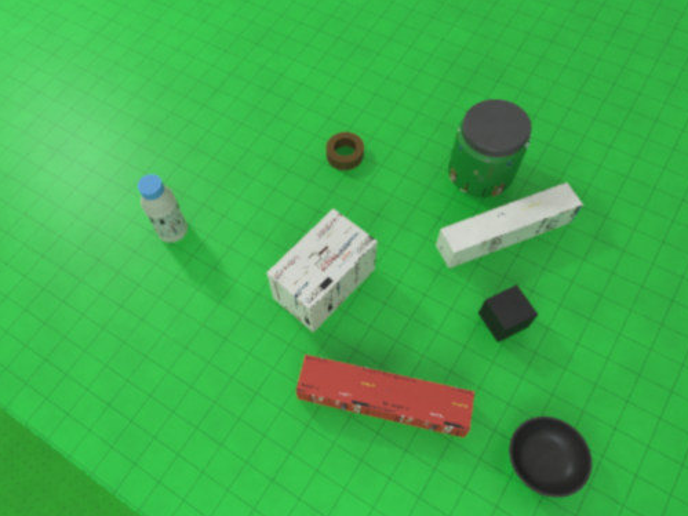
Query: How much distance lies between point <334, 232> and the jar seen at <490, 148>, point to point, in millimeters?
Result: 215
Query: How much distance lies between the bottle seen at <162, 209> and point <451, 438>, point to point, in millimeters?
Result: 447
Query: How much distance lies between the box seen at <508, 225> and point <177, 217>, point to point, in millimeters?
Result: 423
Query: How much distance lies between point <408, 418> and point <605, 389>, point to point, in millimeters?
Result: 236
